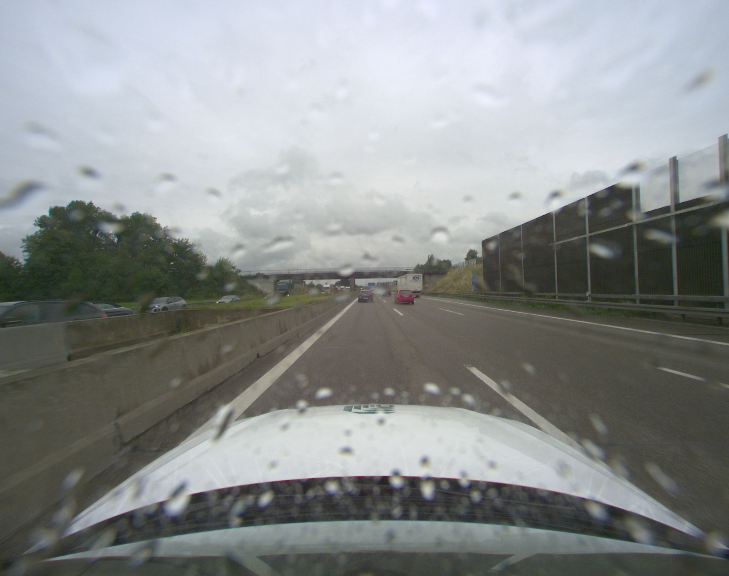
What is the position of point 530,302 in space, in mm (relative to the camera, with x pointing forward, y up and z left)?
(24980, -1112, -13291)

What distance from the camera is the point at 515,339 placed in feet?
30.2

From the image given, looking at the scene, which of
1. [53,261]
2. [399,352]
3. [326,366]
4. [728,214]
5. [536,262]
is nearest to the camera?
[326,366]

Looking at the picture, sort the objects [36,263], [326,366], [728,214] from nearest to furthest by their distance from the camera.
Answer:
[326,366] → [728,214] → [36,263]

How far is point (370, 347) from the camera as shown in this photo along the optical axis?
8.40 metres

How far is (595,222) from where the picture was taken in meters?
19.2

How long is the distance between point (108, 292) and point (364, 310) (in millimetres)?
68547

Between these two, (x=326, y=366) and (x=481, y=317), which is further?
(x=481, y=317)

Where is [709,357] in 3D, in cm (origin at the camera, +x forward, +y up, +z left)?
(662, -146, -731)

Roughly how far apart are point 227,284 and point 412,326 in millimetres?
70909

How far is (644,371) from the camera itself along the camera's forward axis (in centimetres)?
561

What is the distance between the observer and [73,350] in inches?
267

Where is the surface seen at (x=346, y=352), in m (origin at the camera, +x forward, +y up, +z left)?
(7.76, -1.57, 0.45)

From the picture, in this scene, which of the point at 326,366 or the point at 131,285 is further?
the point at 131,285

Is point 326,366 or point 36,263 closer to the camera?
point 326,366

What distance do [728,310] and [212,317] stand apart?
59.0ft

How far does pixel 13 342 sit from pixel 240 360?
4.14 meters

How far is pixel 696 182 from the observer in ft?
44.7

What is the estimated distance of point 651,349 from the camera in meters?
7.68

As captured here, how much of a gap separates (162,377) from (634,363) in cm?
816

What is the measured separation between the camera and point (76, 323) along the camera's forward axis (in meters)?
6.95

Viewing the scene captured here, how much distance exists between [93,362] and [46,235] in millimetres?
95178

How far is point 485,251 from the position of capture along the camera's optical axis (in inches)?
1471
